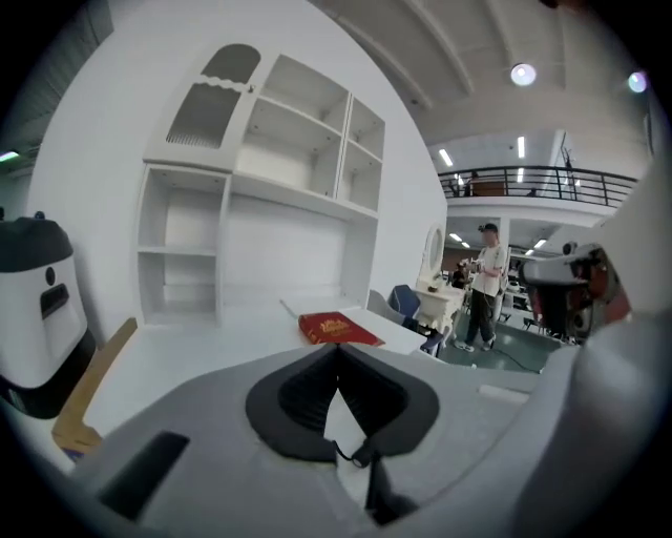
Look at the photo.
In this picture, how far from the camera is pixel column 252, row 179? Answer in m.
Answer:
0.461 m
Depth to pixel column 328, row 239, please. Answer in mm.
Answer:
952 mm
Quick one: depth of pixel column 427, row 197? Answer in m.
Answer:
1.748 m
